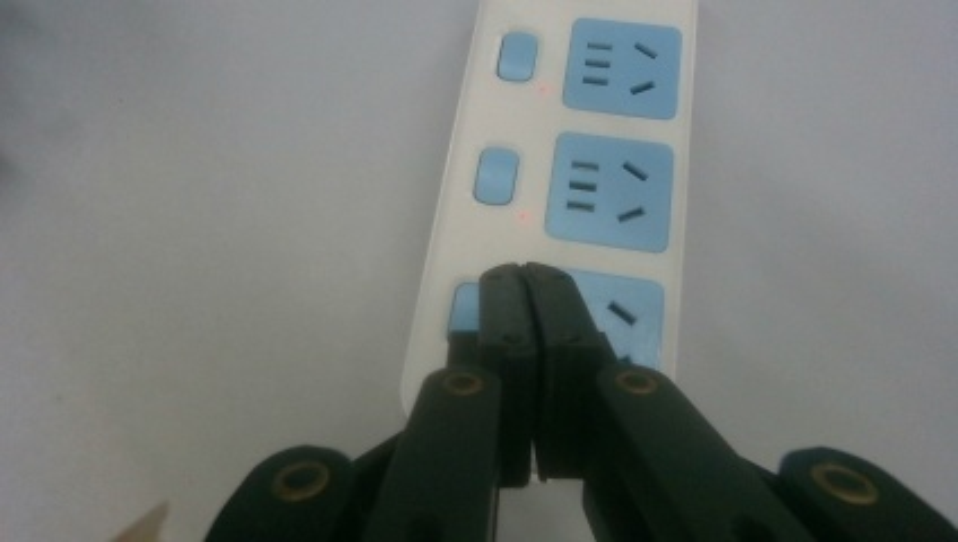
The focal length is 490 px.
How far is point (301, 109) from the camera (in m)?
0.187
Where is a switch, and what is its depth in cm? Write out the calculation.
Pixel: (520, 44)
Opposite edges: (500, 56), (536, 56)
Apparent size = 536 - 500 = 36 px
Real size ~ 1.2 cm
Distance from the camera = focal length * real size / apparent size = 490 * 1.2 / 36 = 16.3 cm
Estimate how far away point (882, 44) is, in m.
0.186
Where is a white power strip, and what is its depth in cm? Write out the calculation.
Pixel: (568, 177)
Opposite edges: (440, 197), (686, 214)
Apparent size = sqrt((686 - 440)**2 + (214 - 197)**2) = 247 px
Real size ~ 7.1 cm
Distance from the camera = focal length * real size / apparent size = 490 * 7.1 / 247 = 14.1 cm
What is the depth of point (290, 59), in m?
0.194
